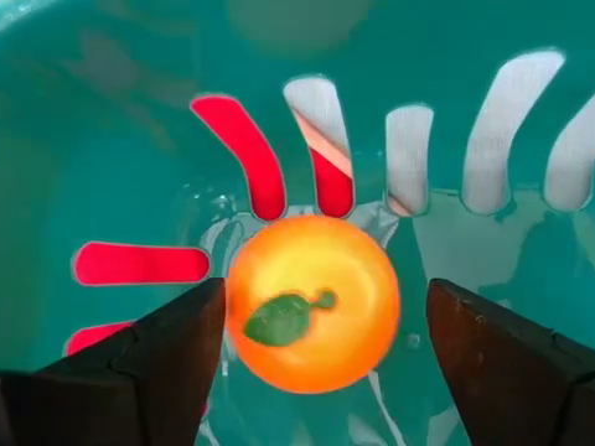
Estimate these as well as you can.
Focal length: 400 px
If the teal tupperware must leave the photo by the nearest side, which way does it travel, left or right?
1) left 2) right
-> 2
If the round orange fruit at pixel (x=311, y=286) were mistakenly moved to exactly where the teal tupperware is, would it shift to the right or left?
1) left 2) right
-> 2
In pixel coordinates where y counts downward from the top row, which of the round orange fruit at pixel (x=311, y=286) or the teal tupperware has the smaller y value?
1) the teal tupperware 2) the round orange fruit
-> 1
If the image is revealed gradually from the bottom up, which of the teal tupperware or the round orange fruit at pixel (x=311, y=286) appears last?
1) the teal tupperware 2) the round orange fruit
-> 1
